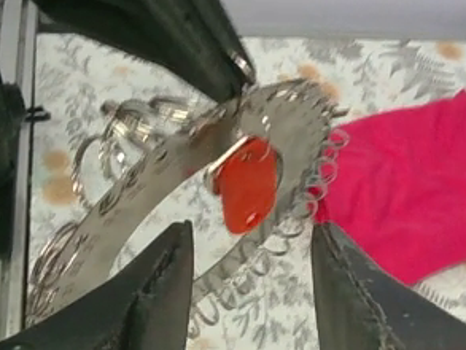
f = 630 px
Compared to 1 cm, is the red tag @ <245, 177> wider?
Yes
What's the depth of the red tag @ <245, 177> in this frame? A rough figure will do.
0.20 m
